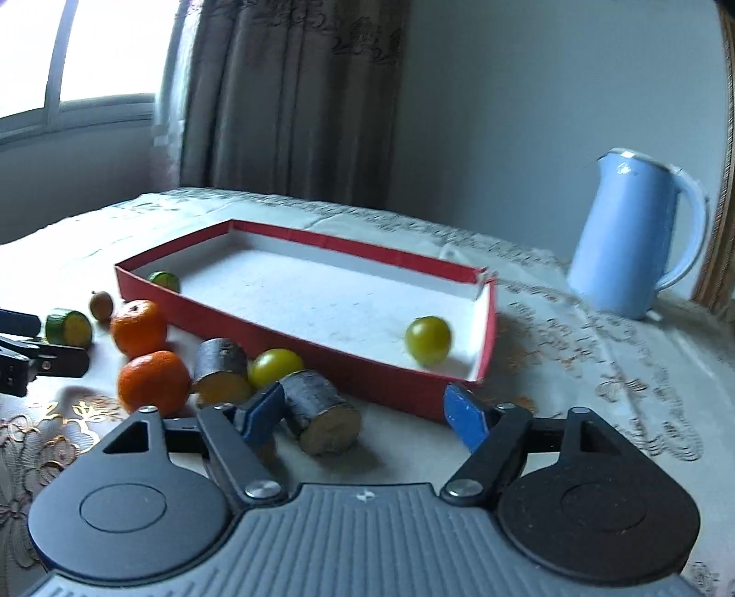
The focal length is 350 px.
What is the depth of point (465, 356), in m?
0.258
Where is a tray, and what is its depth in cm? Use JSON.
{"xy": [338, 301], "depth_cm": 31.5}
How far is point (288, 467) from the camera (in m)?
0.154
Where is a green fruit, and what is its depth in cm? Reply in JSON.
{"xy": [427, 336], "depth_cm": 22.8}
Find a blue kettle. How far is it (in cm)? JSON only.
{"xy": [619, 272], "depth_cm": 37.8}
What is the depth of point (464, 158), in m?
1.144
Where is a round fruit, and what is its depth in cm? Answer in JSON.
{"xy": [156, 378], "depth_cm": 14.6}
